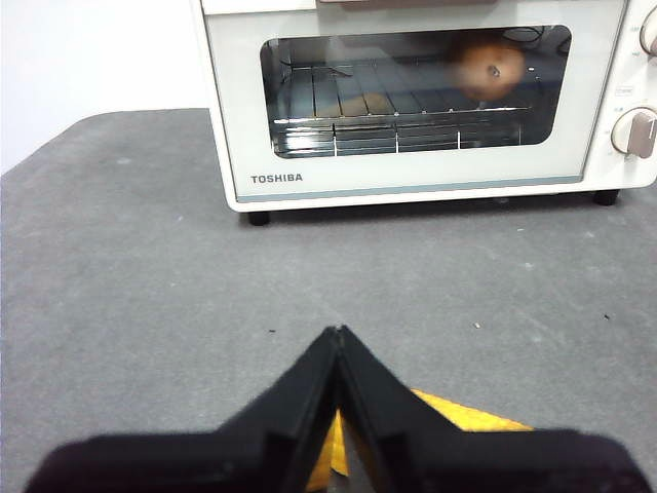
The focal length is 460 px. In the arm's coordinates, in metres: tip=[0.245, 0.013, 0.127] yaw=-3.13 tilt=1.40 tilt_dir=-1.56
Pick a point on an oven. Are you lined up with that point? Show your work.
Oven: at (411, 175)
Where the gripper would land if lowered vertically: below the picture
Gap right in the picture ~ 0.061 m
Gap up in the picture ~ 0.271 m
Picture right, in the arm's axes = (cos(yaw), sin(yaw)) = (cos(-3.13), sin(-3.13)) = (-1.000, -0.012)
Picture up, in the arm's axes = (-sin(yaw), cos(yaw)) = (0.012, -1.000)
Move = gap right * picture right + gap up * picture up = 0.061 * (-1.000, -0.012) + 0.271 * (0.012, -1.000) = (-0.058, -0.272) m
New position = tip + move = (0.245, 0.013) + (-0.058, -0.272) = (0.187, -0.259) m
Distance to move = sqrt((-0.058)**2 + (-0.272)**2) = 0.278 m
Lined up (within 0.02 m)? 0.278 >= 0.02, so no
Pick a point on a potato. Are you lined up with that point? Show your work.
Potato: at (491, 68)
Where the gripper would land if lowered vertically: below the picture
Gap right in the picture ~ 0.114 m
Gap up in the picture ~ 0.270 m
Picture right, in the arm's axes = (cos(yaw), sin(yaw)) = (cos(-3.13), sin(-3.13)) = (-1.000, -0.012)
Picture up, in the arm's axes = (-sin(yaw), cos(yaw)) = (0.012, -1.000)
Move = gap right * picture right + gap up * picture up = 0.114 * (-1.000, -0.012) + 0.270 * (0.012, -1.000) = (-0.111, -0.271) m
New position = tip + move = (0.245, 0.013) + (-0.111, -0.271) = (0.134, -0.258) m
Distance to move = sqrt((-0.111)**2 + (-0.271)**2) = 0.293 m
Lined up (within 0.02 m)? 0.293 >= 0.02, so no
